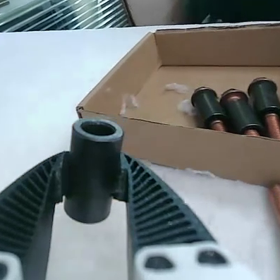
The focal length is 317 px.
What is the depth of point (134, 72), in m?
0.313
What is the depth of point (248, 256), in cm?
16.1
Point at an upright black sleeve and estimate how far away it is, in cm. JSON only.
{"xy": [94, 144], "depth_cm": 11.3}
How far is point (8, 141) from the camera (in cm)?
30.9
